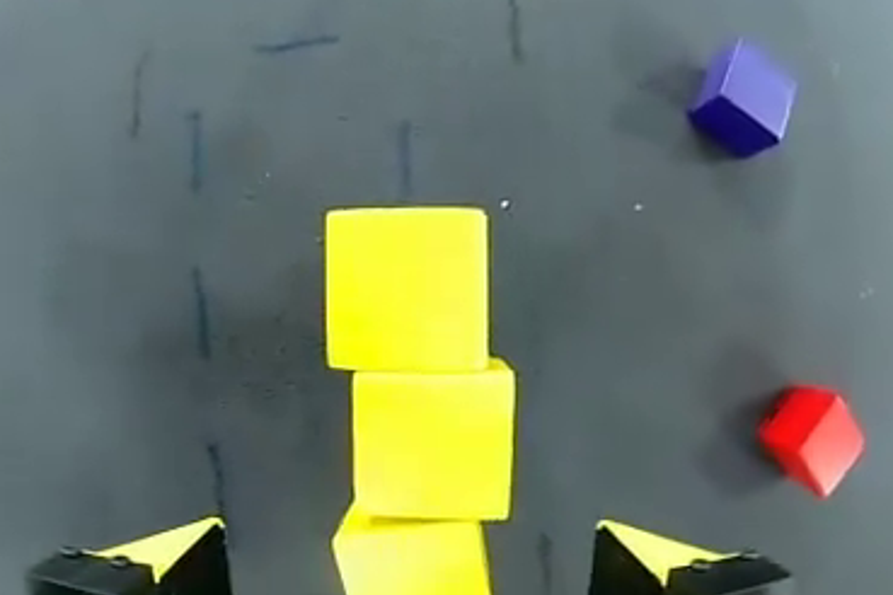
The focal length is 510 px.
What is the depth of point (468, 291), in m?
0.094
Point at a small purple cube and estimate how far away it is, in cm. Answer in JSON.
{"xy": [746, 100], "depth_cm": 13.6}
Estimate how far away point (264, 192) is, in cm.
18.4
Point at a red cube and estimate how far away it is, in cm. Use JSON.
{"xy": [809, 434], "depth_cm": 14.3}
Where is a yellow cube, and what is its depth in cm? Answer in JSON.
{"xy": [407, 269], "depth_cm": 9.4}
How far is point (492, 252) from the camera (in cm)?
17.8
